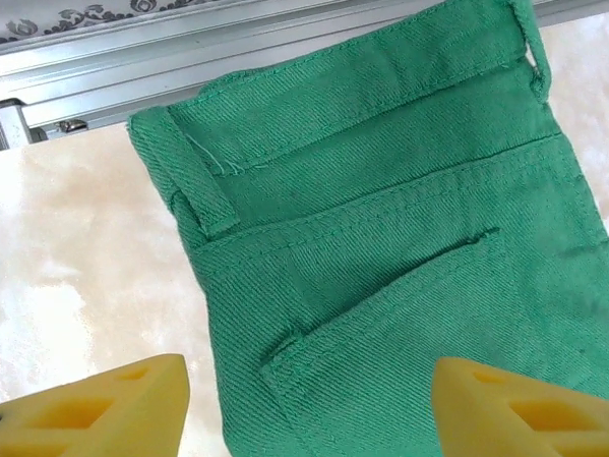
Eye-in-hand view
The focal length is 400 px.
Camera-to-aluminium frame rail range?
Looks like 201 mm.
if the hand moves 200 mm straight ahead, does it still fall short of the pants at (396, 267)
No.
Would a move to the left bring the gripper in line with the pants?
No.
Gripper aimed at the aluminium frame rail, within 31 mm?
No.
